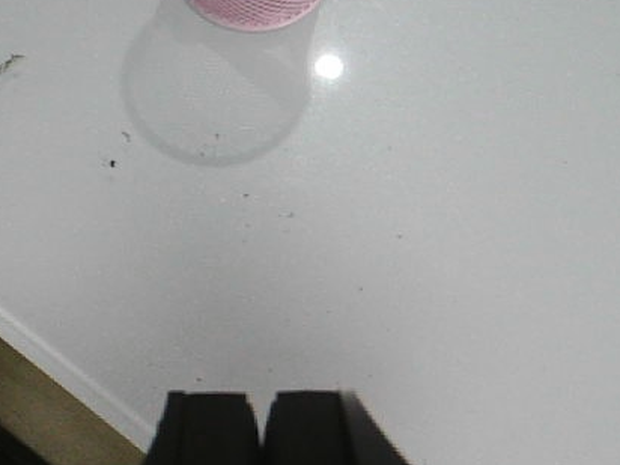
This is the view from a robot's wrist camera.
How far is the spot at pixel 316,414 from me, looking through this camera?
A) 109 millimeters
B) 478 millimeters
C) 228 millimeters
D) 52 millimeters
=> A
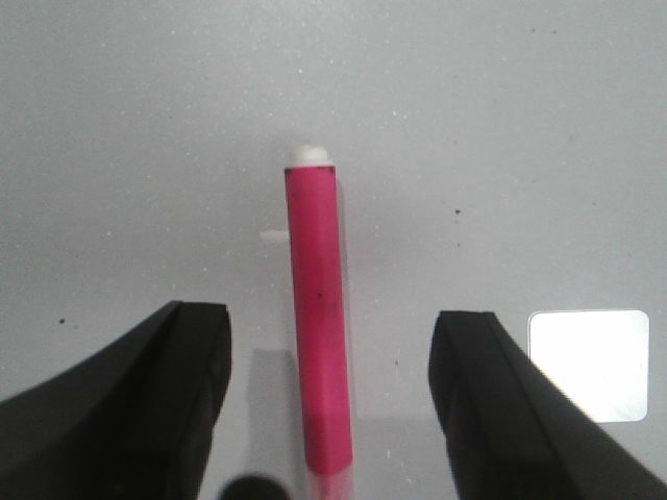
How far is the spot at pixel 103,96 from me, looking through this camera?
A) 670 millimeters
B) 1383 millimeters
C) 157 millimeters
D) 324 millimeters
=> C
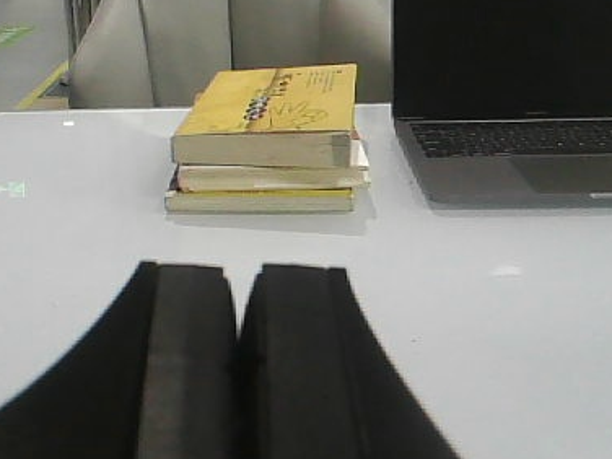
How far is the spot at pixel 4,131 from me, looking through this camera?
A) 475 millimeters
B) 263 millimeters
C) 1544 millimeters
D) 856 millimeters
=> D
